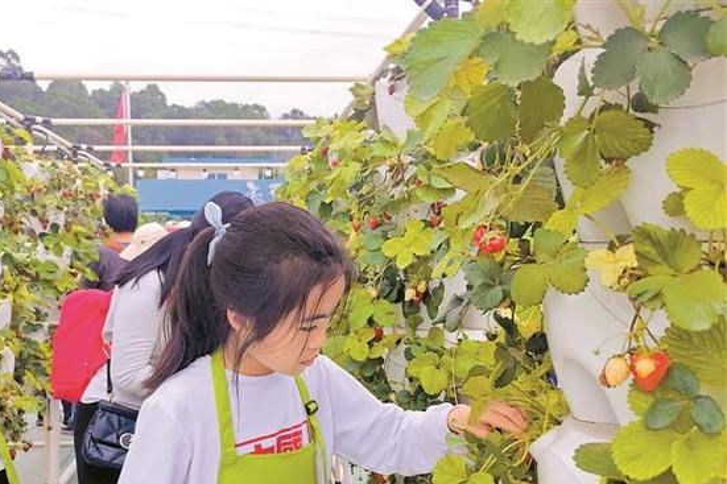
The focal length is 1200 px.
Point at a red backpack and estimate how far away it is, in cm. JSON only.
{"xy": [78, 343], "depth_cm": 316.6}
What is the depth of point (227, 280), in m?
1.898
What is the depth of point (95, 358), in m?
3.140
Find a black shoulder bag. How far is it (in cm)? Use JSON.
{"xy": [108, 433], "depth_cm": 271.2}
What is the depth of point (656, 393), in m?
1.349
